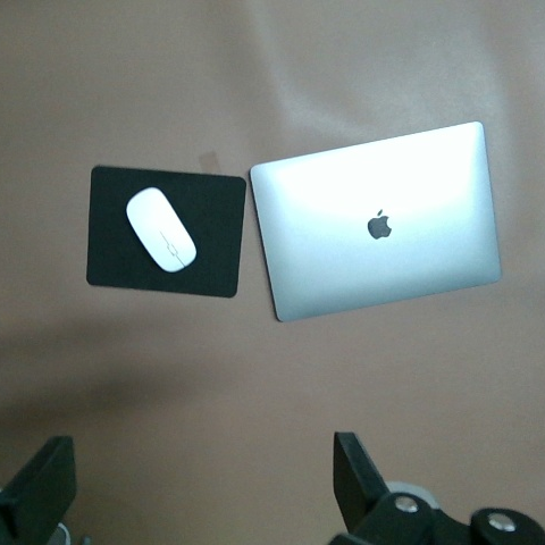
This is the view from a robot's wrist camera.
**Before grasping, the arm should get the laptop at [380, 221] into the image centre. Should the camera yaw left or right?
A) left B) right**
B

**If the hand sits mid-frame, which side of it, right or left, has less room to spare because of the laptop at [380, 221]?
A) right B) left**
A

